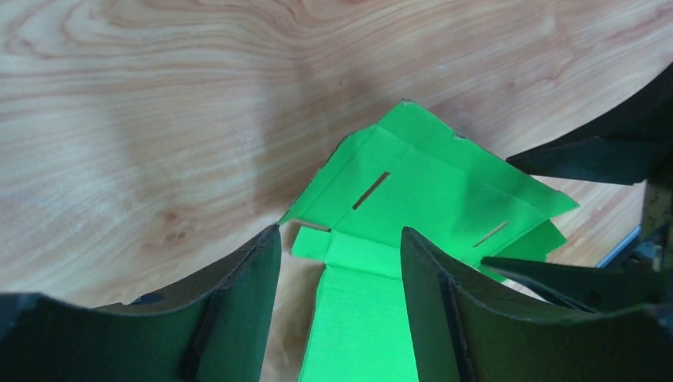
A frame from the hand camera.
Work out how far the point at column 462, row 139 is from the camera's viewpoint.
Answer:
0.181 m
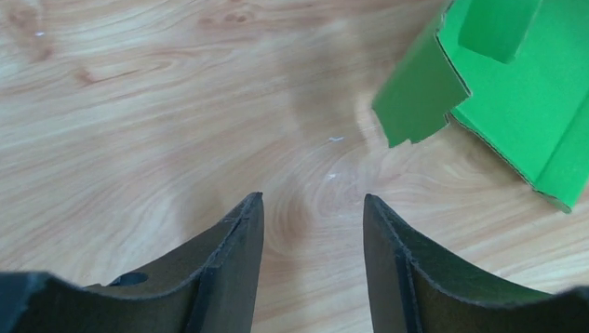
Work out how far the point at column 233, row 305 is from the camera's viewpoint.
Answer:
0.094 m
